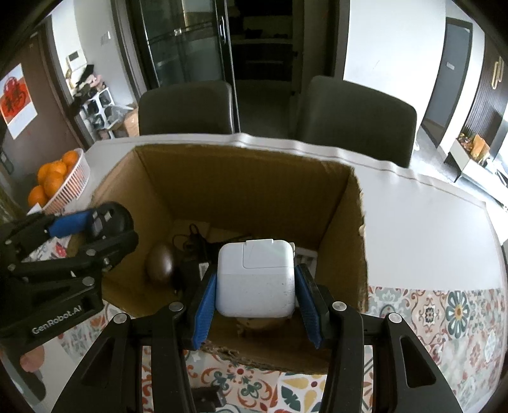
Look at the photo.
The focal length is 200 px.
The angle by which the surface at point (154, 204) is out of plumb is 1 deg.
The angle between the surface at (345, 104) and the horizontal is 66 deg.
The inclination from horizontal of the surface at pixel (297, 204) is 88 deg.
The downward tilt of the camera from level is 53 deg.
